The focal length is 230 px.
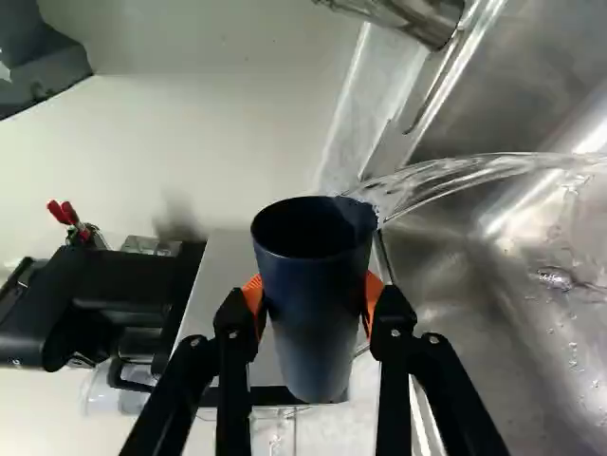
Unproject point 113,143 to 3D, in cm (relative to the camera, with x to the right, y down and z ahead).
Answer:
(-42.0, -19.7, 47.2)

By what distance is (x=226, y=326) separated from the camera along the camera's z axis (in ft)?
0.397

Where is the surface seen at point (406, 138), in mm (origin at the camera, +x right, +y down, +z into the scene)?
(148, -155, 355)

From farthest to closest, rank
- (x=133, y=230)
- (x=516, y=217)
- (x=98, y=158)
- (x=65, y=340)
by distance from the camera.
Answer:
(x=133, y=230) → (x=98, y=158) → (x=65, y=340) → (x=516, y=217)

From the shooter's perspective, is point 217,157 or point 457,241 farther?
point 217,157

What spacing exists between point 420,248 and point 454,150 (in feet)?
0.533

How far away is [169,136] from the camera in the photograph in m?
0.466

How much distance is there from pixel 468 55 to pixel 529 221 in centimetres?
26.1

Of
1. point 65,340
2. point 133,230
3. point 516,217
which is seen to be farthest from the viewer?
point 133,230

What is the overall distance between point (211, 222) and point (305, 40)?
0.494 meters

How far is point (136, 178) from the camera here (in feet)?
1.766

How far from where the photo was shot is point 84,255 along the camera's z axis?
483 millimetres

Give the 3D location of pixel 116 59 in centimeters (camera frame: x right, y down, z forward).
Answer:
(-32.6, -29.5, 36.4)

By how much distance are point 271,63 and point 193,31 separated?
123 millimetres

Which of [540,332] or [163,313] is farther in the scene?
[163,313]

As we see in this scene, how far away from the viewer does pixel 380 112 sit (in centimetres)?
41.6

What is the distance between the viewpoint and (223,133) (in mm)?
467

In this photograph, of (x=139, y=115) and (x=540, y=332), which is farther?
(x=139, y=115)

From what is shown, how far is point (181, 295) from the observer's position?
478 mm

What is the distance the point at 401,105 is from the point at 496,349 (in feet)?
1.267

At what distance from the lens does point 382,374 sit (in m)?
0.103

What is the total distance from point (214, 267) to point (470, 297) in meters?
0.485

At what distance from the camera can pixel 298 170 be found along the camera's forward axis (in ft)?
1.768
